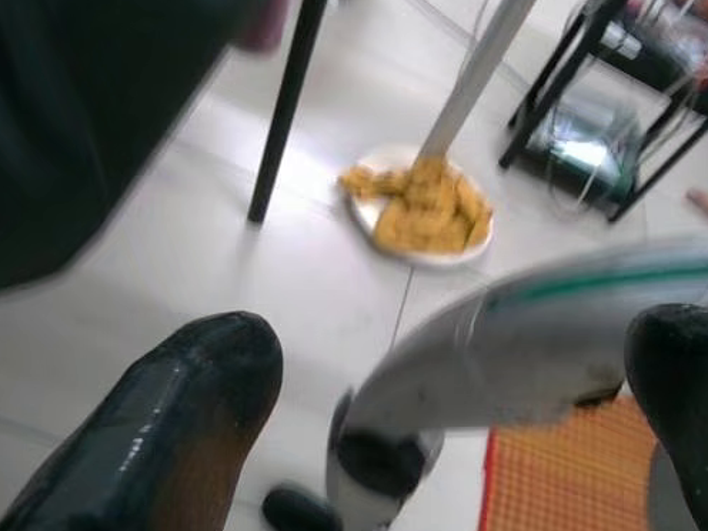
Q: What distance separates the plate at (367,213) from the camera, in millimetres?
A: 1179 millimetres from the camera.
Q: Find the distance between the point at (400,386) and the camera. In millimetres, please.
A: 407 millimetres.
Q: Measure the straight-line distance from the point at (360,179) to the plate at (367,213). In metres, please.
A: That's roughly 0.081 metres.
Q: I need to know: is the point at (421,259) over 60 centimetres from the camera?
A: yes
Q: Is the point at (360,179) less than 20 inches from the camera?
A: no
